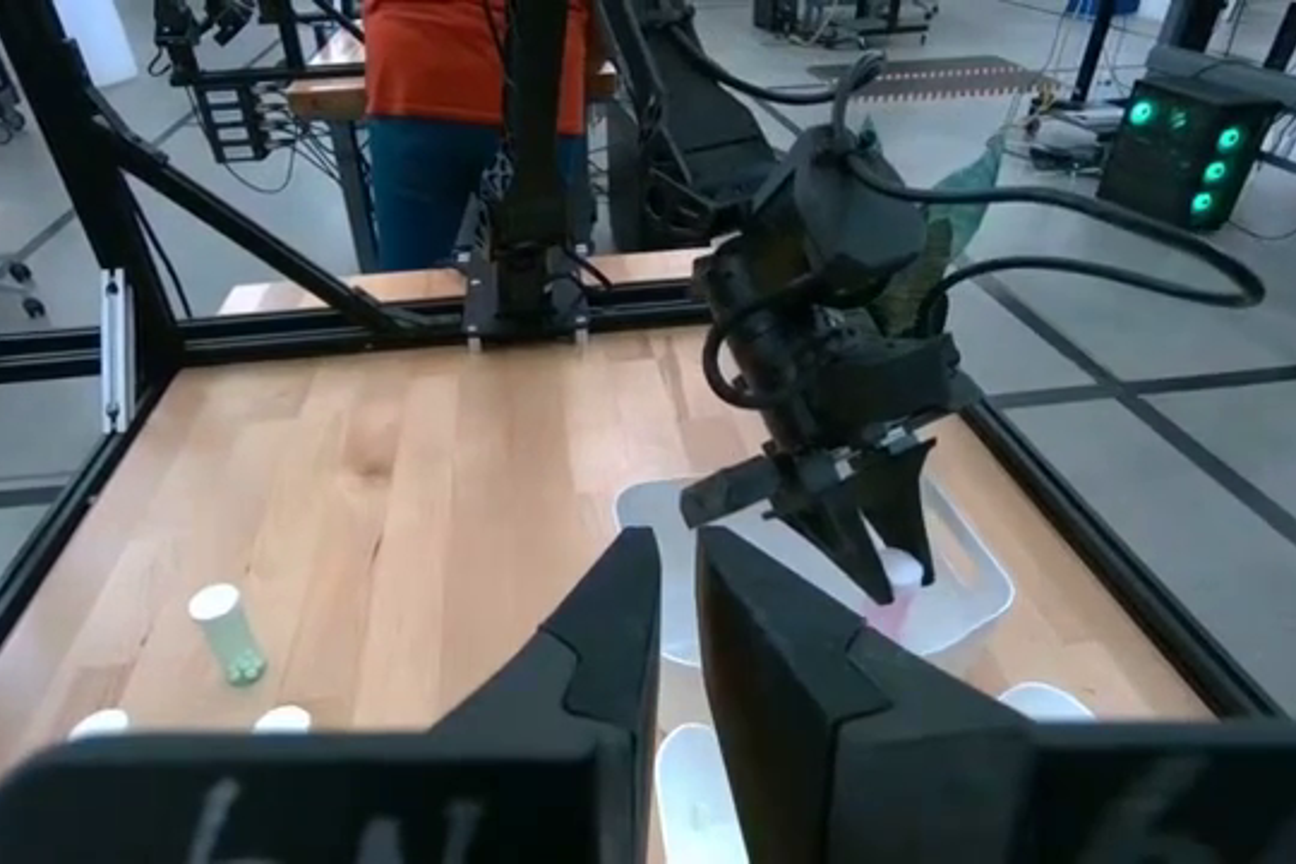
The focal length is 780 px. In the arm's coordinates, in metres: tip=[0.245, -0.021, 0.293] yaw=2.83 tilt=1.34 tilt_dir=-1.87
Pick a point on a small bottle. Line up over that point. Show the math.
Small bottle: at (906, 572)
Where the gripper would land: below the image
Error right in the image: about 0.142 m
Error up in the image: about 0.232 m
Image right, in the arm's axes = (cos(yaw), sin(yaw)) = (cos(2.83), sin(2.83)) = (-0.952, 0.307)
Image up, in the arm's axes = (-sin(yaw), cos(yaw)) = (-0.307, -0.952)
Move = error right * image right + error up * image up = 0.142 * (-0.952, 0.307) + 0.232 * (-0.307, -0.952) = (-0.206, -0.177) m
Target = tip + move = (0.245, -0.021) + (-0.206, -0.177) = (0.039, -0.198) m
Distance to move = sqrt((-0.206)^2 + (-0.177)^2) = 0.272 m
Lined up before moving (within 0.02 m)? 0.272 >= 0.02, so no
